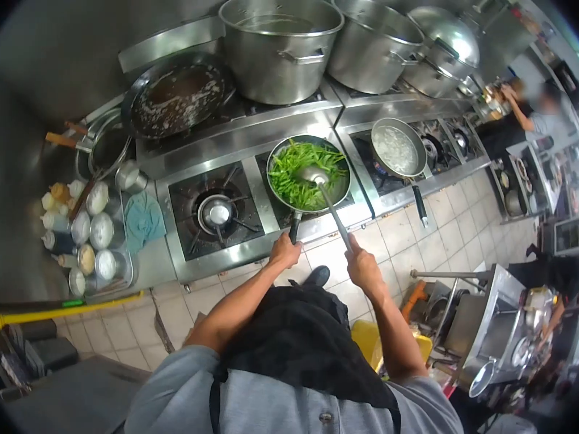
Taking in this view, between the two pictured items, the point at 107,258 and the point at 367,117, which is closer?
the point at 107,258

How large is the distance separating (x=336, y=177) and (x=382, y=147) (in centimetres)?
27.5

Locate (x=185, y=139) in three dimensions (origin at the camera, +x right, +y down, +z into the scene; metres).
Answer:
(-0.351, -0.262, 0.666)

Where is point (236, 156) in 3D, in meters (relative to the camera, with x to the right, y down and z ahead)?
(-0.203, -0.233, 0.819)

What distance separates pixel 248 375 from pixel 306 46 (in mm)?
710

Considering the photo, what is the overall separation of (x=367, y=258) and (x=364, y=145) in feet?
1.848

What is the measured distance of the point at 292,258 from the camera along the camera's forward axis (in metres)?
0.582

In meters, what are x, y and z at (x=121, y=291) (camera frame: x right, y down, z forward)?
(-0.655, 0.293, 0.652)

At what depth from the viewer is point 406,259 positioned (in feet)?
5.087

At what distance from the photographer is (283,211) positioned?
2.607 feet

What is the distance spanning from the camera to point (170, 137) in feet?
2.098

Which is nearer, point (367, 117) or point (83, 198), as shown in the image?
point (83, 198)

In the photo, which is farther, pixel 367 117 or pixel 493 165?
pixel 493 165

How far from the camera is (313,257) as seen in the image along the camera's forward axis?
59.16 inches

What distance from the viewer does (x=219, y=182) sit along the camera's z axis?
802 millimetres

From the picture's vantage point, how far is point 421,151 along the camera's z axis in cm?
88.6

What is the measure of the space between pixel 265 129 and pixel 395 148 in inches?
21.97

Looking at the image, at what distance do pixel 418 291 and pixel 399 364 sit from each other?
4.006 feet

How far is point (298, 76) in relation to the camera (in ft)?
2.055

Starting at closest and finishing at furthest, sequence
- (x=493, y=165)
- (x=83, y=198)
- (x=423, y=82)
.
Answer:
(x=83, y=198)
(x=423, y=82)
(x=493, y=165)

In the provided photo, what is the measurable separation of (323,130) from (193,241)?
674 mm

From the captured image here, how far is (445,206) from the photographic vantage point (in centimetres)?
168.9

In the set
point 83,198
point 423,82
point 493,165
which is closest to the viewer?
point 83,198
